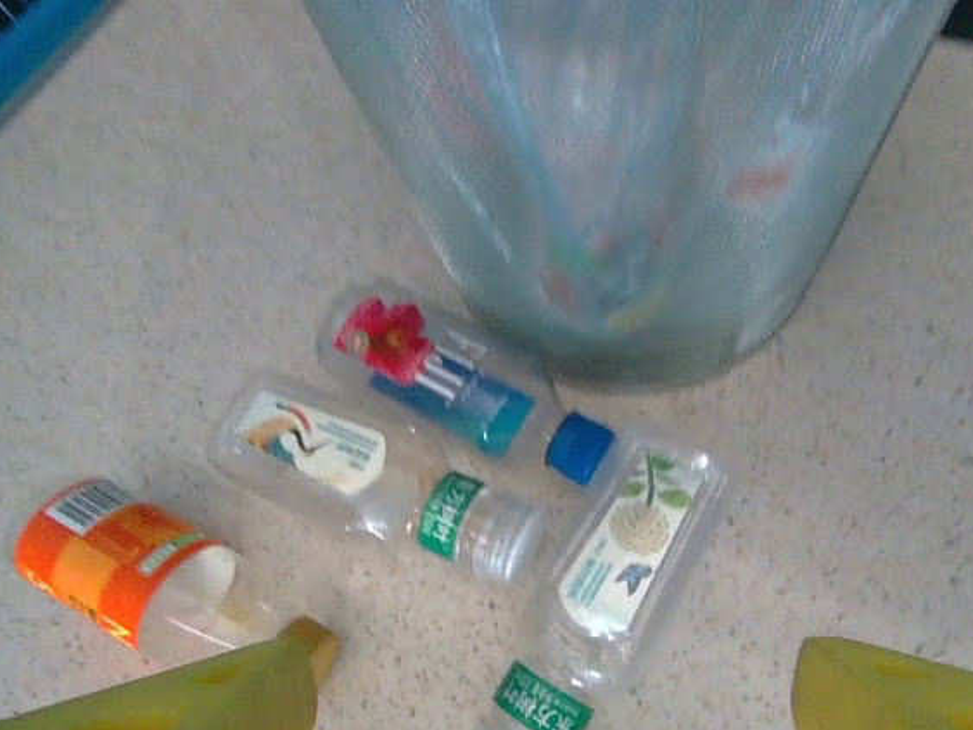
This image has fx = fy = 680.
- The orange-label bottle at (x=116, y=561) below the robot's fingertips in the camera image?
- No.
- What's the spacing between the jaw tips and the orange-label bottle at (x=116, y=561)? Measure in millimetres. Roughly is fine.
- Close to 282mm.
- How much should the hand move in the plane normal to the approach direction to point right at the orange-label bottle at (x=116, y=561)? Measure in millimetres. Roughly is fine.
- Go 192mm left and 116mm down.
